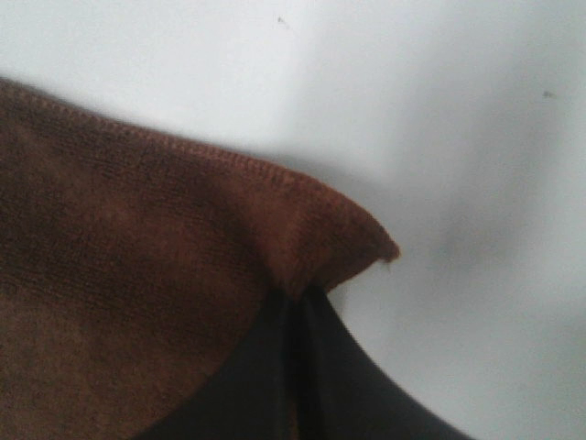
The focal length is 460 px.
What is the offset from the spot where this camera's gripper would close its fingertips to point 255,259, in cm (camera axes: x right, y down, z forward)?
(-1.1, -1.4, 1.8)

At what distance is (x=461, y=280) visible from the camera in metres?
0.151

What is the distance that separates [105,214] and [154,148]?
0.98 inches

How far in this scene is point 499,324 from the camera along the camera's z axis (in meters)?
0.153

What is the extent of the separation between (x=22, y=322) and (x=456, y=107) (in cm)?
14.7

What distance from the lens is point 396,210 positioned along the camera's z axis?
14.8 cm

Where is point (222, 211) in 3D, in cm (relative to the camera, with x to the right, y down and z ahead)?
(-2.2, 0.2, 13.9)

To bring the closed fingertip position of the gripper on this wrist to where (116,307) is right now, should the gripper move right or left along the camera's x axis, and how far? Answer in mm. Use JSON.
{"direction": "left", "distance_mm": 53}

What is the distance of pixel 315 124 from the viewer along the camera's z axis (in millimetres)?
144

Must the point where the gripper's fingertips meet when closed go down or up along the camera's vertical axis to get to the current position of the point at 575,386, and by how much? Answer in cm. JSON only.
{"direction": "down", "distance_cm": 3.0}

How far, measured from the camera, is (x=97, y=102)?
0.142 meters

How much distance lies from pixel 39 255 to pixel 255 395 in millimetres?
96

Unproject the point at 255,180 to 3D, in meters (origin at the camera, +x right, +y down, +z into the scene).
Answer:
(-0.011, -0.007, 0.137)

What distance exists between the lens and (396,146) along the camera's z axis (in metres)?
0.146

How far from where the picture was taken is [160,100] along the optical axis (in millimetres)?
142

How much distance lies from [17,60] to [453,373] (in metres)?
0.170

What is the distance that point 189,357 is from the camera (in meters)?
0.139

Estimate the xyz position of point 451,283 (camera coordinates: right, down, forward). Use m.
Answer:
(0.052, 0.026, 0.151)

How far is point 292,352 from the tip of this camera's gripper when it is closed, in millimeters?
14

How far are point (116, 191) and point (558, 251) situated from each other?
0.141 metres

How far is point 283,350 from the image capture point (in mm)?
87

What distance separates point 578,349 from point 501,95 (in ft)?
0.289
